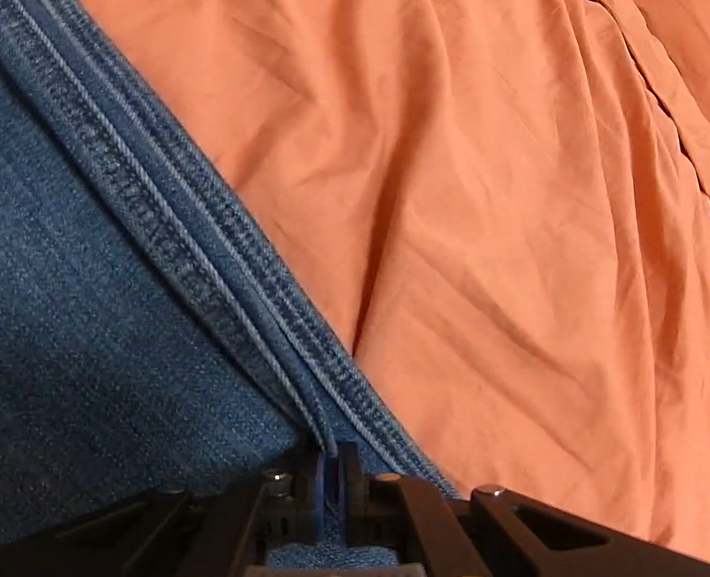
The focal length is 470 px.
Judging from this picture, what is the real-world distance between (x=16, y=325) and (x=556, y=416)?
0.19m

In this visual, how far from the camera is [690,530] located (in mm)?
239

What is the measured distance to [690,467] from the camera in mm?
243

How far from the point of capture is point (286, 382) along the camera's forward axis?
12.9 cm

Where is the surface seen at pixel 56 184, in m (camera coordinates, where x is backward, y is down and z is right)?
(-0.108, -0.030, -0.080)

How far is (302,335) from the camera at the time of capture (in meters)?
0.13

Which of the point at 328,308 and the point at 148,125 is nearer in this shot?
the point at 148,125

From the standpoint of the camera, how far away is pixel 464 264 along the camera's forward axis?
170 millimetres

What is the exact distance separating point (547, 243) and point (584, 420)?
3.19 inches

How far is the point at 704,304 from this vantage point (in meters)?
0.34

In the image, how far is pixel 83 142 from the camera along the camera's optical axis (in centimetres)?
10.7

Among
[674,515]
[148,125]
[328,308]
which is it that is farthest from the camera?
[674,515]

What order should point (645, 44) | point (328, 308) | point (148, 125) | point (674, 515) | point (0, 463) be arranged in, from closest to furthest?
point (0, 463), point (148, 125), point (328, 308), point (674, 515), point (645, 44)

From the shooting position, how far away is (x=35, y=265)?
4.12 inches

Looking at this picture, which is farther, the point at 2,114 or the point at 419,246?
the point at 419,246

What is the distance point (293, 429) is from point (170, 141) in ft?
0.29

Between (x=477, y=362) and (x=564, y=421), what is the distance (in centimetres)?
5.3

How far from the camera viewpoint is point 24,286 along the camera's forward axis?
10.2cm

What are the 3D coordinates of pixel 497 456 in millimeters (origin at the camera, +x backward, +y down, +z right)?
(-163, 61, 53)

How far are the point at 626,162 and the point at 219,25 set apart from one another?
286 mm

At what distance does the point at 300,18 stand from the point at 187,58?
2.27 inches

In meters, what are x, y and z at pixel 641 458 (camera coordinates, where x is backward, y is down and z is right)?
(-0.198, 0.081, 0.147)
